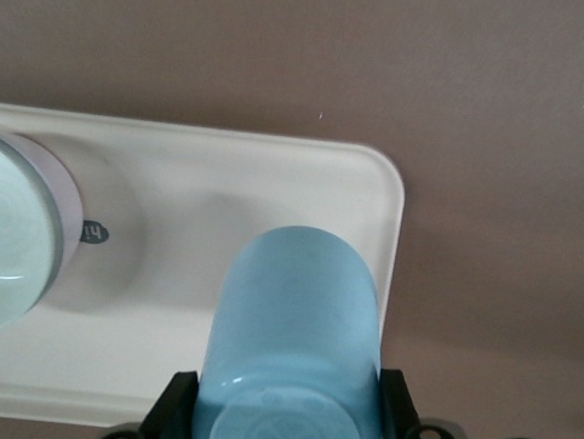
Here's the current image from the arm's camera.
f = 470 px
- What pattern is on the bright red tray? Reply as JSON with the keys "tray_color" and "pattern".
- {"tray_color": "cream or off-white, not bright red", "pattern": "none, it looks plain"}
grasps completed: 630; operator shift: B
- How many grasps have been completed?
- 630 grasps
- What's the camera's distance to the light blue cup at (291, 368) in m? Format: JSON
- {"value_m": 0.131}
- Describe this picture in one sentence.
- A light blue cup sits between black gripper fingers above a cream tray on a brown surface, with a pale round object at the left.
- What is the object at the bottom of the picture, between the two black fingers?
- It is a light blue cup.
